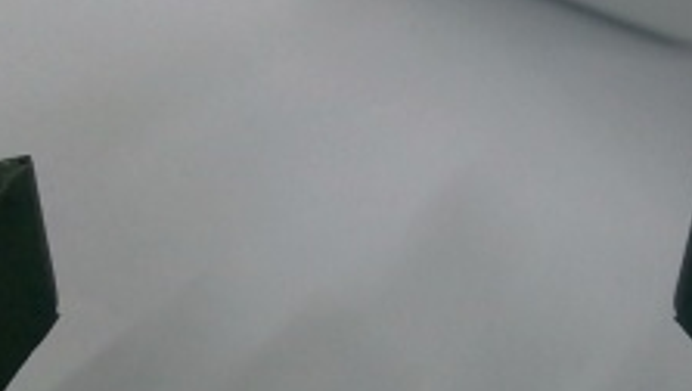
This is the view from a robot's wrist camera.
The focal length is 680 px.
The camera is separated from the point at (349,256) by 14.0 centimeters.
Relative to the camera, the point at (454,38) sits at a depth of 17.8 centimeters.
From the lens, the point at (97,82) is about 15.1 centimeters away.
From the camera's viewpoint, the farther of the point at (32,91) and the point at (377,383) is the point at (32,91).
Judging by eye, the point at (442,193) is 15.2 centimeters from the camera.
The point at (451,13) sits 18.3 centimeters from the camera.
